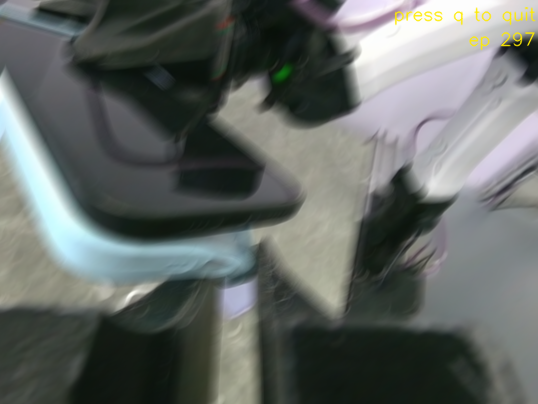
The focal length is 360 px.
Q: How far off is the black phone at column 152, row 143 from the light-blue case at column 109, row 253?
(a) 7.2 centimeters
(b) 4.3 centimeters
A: (b) 4.3 centimeters
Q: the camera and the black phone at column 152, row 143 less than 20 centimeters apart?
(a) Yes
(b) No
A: (a) Yes
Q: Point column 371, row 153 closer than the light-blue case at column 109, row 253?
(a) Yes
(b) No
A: (b) No
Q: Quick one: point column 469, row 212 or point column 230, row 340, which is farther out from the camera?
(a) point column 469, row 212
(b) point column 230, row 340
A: (a) point column 469, row 212
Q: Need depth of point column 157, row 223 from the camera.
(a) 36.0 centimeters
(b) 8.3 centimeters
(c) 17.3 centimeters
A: (b) 8.3 centimeters
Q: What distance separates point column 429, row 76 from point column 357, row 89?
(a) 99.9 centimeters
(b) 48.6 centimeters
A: (b) 48.6 centimeters
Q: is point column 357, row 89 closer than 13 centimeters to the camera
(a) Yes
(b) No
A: (b) No
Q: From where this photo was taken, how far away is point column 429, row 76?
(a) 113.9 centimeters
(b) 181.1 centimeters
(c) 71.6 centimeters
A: (c) 71.6 centimeters
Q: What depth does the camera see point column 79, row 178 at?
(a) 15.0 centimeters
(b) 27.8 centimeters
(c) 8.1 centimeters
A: (c) 8.1 centimeters
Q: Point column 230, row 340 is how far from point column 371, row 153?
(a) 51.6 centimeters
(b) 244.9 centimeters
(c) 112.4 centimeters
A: (a) 51.6 centimeters
